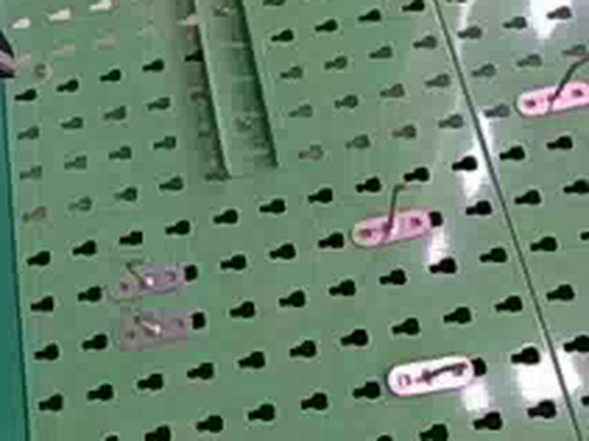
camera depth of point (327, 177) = 0.718 metres
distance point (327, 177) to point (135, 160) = 0.237 metres
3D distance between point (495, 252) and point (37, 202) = 0.547 metres
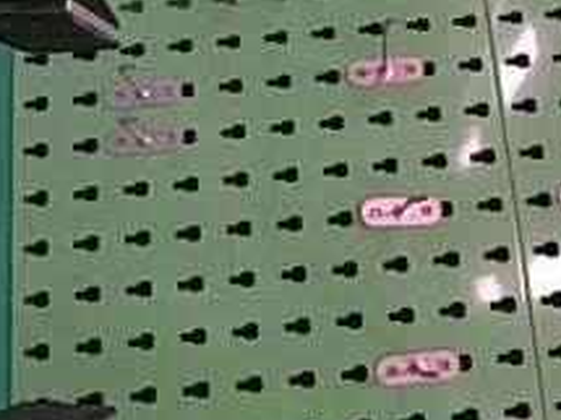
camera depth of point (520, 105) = 0.657 metres
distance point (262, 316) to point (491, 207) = 0.294 metres
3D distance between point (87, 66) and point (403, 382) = 0.518 metres
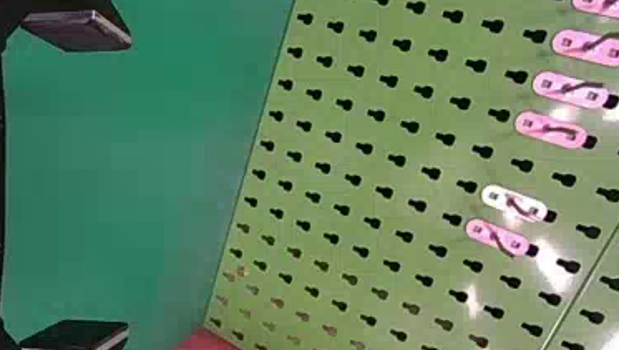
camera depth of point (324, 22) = 0.606 metres
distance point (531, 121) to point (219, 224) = 0.541 metres
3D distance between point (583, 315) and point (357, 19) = 0.562 metres
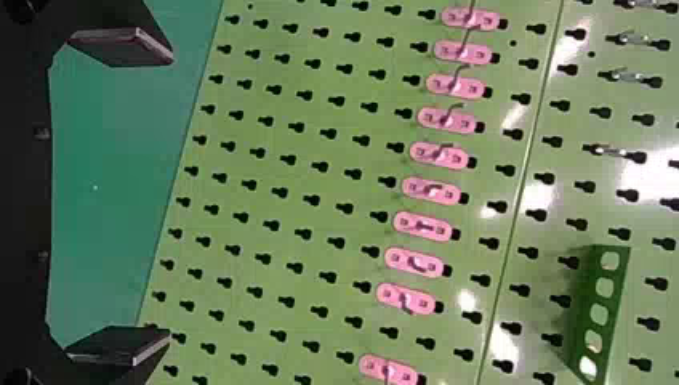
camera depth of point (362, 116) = 0.575 metres
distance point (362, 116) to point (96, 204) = 0.415 metres
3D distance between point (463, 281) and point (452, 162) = 0.183 metres
